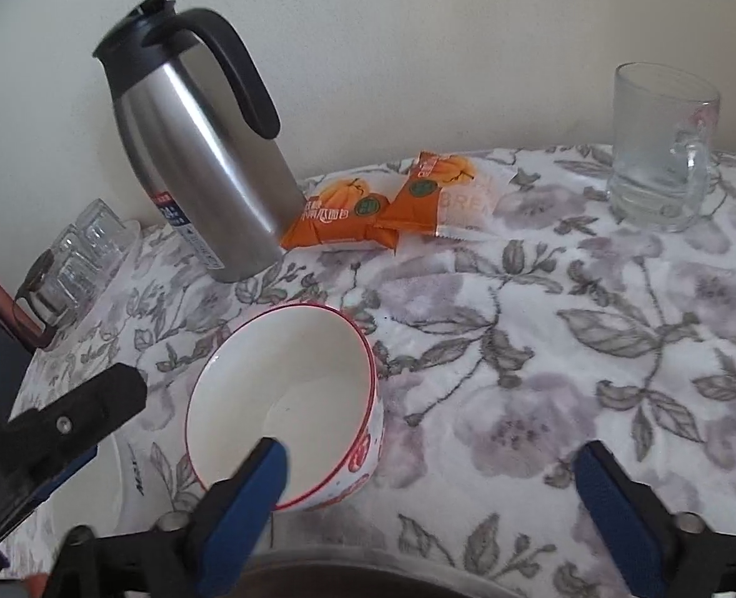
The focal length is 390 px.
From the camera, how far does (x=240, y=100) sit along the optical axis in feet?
0.780

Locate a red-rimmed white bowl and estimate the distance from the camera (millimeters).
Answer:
(287, 408), 247 millimeters

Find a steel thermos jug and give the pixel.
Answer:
(196, 143)

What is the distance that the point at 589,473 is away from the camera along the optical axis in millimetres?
85

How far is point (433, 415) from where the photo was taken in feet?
0.687

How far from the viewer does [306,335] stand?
0.736 feet

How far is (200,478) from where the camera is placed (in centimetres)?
16.7

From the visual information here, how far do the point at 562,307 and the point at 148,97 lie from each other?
346 millimetres

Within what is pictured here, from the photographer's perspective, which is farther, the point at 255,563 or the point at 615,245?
the point at 615,245

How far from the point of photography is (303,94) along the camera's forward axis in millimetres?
390

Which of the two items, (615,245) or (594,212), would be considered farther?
(594,212)

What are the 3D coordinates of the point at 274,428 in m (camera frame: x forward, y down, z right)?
(0.241, 0.085, -0.064)

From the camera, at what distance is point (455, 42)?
0.315 metres

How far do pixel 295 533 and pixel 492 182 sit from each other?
0.285 m

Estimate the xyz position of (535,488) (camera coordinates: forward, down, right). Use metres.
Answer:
(0.162, 0.095, 0.082)

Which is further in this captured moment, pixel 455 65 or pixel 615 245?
pixel 455 65

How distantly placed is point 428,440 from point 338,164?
0.357 m

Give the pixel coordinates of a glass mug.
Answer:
(661, 143)

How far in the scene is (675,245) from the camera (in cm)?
21.5

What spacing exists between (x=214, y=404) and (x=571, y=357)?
0.212 m

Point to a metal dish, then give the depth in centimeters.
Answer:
(421, 580), 11.0 centimeters
